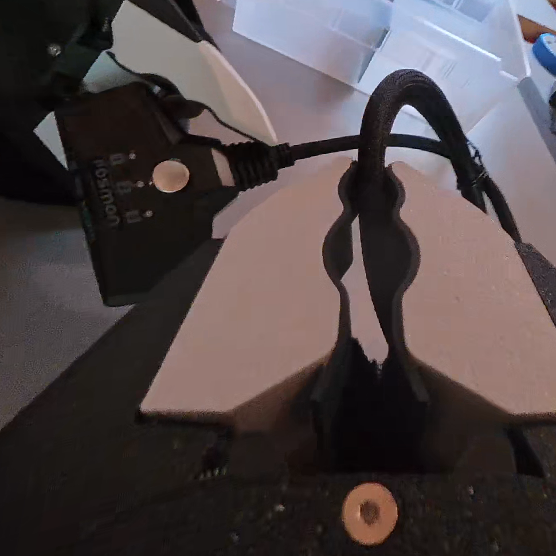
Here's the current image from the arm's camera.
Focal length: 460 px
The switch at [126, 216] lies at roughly 20.7 centimetres from the camera.
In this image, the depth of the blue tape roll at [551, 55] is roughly 62.3 centimetres.
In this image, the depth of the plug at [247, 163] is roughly 21.6 centimetres.
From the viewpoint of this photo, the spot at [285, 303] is 8.4 centimetres away.
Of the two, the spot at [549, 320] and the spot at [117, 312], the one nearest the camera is the spot at [549, 320].
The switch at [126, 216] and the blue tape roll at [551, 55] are 73.1 centimetres apart.
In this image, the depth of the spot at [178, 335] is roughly 8.3 centimetres.
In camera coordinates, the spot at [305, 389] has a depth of 7.3 centimetres.
